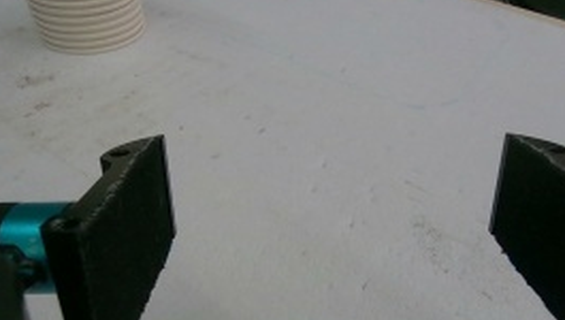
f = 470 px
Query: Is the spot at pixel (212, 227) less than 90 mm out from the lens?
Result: No.
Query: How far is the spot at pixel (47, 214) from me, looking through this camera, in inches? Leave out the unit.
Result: 3.3
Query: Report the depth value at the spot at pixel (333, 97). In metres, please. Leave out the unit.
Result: 0.289
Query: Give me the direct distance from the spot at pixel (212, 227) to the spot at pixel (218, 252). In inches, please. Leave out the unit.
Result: 0.6
